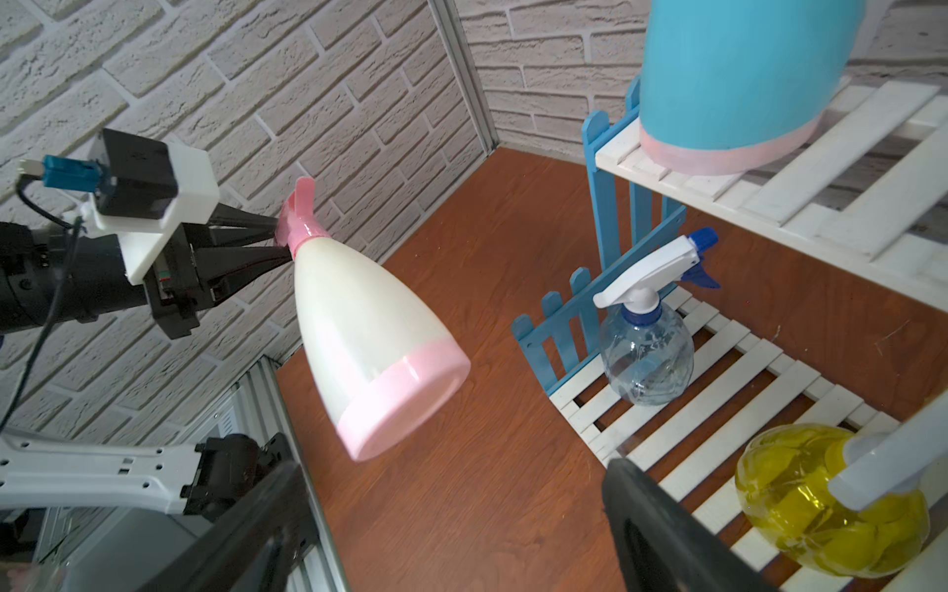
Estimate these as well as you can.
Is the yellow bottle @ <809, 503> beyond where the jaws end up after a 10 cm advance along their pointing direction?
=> no
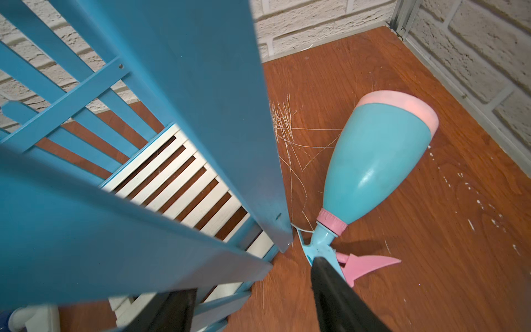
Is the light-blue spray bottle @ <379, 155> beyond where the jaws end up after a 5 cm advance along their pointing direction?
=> yes
